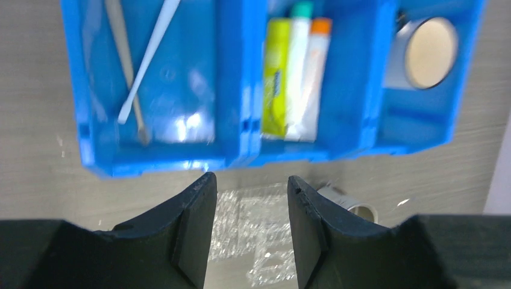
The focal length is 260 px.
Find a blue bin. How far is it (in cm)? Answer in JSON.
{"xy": [199, 79], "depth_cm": 34.1}
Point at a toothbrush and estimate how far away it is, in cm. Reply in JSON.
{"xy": [151, 50], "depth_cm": 30.1}
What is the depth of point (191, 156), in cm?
32.1
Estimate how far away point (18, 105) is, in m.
0.285
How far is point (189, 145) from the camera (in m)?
0.351
